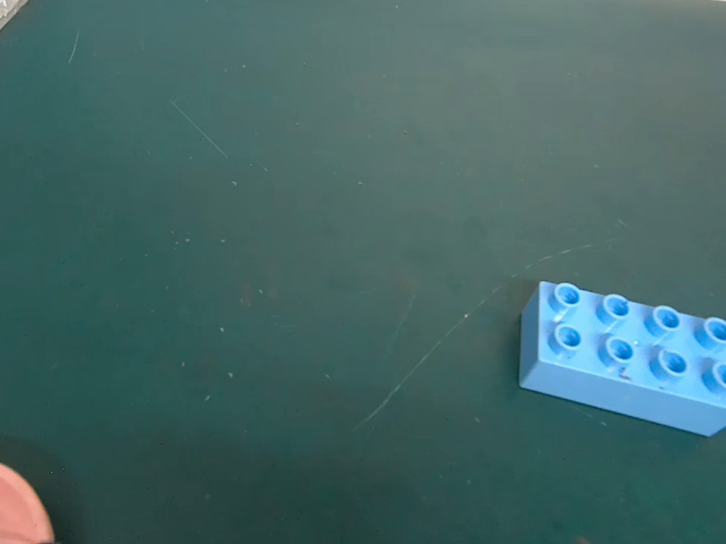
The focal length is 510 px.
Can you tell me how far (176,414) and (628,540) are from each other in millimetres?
144

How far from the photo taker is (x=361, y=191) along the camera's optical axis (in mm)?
234

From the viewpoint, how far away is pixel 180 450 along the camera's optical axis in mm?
156

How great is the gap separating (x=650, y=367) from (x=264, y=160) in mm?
174

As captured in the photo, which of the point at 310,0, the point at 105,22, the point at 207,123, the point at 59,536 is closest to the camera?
the point at 59,536

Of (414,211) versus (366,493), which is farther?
(414,211)

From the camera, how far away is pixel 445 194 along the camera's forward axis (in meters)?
0.24

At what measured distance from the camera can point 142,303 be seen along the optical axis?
0.615 ft

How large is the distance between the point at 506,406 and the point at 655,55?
25.0 cm

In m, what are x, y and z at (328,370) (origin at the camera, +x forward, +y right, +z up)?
(0.178, -0.013, -0.033)

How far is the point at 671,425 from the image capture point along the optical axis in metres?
0.18

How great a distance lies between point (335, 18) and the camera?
32.6 cm

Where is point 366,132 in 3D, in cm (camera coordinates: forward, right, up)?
(26.0, 0.0, 6.5)

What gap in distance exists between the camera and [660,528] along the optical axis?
0.16 m

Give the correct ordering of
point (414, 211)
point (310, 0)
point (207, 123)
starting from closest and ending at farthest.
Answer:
1. point (414, 211)
2. point (207, 123)
3. point (310, 0)

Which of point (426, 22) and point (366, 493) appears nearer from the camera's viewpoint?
point (366, 493)

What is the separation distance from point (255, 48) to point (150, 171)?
0.11 meters

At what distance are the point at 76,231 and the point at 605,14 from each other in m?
0.34

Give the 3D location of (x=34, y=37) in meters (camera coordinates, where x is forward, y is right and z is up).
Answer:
(0.297, -0.201, 0.134)

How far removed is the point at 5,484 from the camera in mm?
133

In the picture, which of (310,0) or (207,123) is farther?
(310,0)

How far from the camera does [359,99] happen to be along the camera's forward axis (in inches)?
10.86

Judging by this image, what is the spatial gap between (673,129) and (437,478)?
22.0 cm
